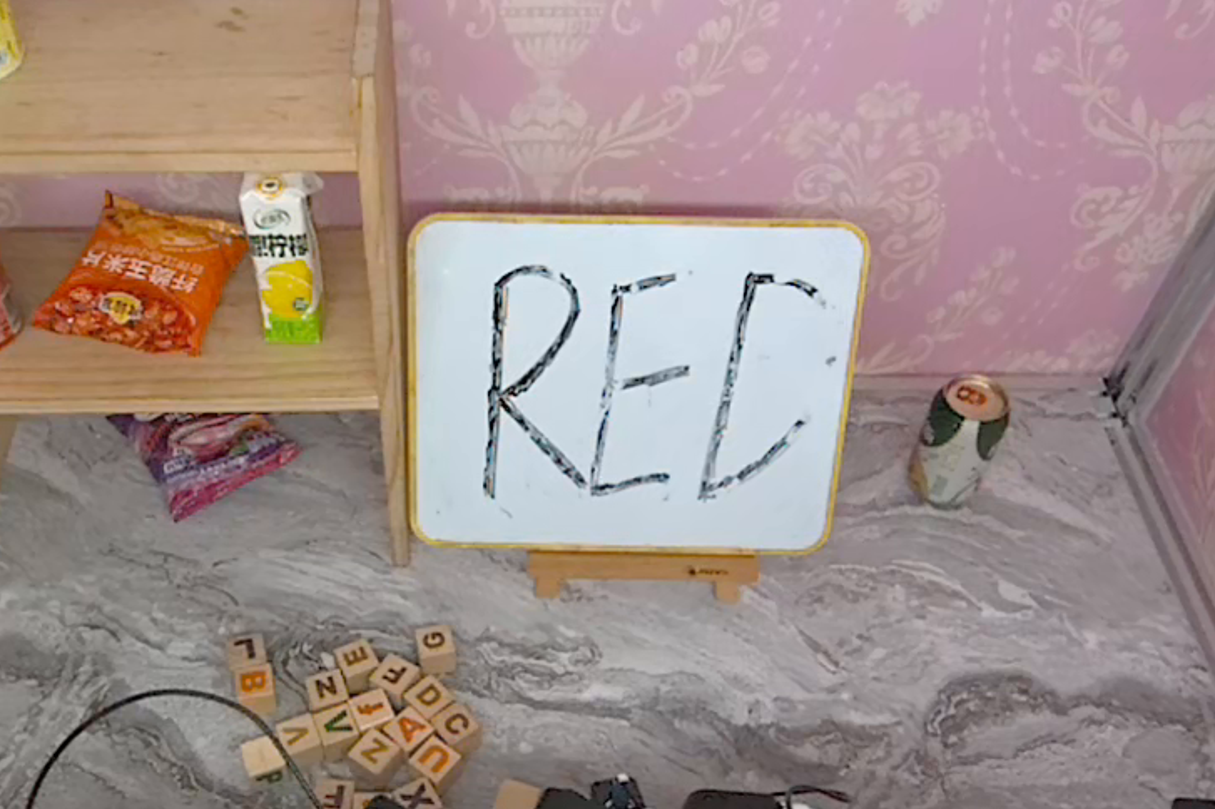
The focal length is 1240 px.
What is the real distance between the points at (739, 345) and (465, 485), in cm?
24.5
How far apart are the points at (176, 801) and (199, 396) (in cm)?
31.1
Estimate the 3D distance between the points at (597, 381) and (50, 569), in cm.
50.9
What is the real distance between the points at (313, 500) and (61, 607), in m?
0.239
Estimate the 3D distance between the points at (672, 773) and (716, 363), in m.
0.322
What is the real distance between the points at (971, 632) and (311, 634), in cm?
55.9
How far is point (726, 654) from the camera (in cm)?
103.6
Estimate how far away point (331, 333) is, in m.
0.976
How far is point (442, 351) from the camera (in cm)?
97.8
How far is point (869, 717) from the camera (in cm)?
100.1
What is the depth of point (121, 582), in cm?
108.8
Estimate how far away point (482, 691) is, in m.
1.014
